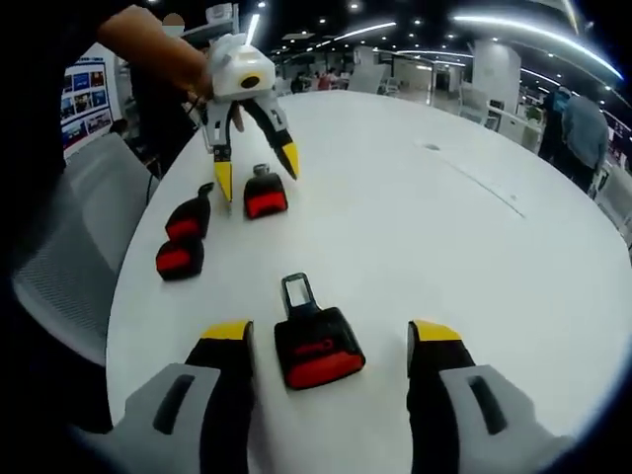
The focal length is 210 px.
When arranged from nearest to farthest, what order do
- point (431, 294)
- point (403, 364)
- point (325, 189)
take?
point (403, 364)
point (431, 294)
point (325, 189)

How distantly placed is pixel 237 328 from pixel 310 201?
0.694 feet

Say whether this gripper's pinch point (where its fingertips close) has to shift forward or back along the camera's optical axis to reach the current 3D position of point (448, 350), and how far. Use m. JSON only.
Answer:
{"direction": "back", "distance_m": 0.056}

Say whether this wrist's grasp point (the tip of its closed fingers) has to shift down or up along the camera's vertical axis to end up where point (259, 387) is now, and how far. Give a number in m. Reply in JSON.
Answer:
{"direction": "down", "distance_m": 0.048}

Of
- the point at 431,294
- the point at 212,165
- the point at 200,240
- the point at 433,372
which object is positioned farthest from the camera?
the point at 212,165

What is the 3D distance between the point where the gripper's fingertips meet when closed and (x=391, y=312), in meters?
0.061

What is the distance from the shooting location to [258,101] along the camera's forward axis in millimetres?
223

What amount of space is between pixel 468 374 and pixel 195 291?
0.226 metres

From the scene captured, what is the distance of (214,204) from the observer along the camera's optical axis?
302 mm

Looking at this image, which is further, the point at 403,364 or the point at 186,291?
the point at 186,291

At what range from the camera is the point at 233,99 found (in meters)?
0.194

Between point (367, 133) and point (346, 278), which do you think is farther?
point (367, 133)

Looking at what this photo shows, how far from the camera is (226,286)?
18.5cm

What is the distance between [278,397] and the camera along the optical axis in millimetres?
110

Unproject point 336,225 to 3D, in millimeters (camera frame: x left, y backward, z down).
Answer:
(-17, -241, -11)

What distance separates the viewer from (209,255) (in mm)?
219

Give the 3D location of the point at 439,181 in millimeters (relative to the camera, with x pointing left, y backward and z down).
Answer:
(-202, -308, -92)

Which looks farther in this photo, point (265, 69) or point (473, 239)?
point (473, 239)

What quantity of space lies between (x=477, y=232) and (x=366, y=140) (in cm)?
35.4

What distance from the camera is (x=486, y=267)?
0.173m

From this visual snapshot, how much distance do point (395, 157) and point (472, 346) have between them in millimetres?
365

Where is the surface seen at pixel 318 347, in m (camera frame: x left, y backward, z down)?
(0.002, -0.115, 0.069)

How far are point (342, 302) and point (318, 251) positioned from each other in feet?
0.209

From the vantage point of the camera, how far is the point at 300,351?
0.114 m

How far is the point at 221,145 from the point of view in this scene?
21.8cm

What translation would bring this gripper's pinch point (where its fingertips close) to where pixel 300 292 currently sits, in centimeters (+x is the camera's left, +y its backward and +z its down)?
(2.2, -4.9, -1.2)

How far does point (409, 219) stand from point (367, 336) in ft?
0.505
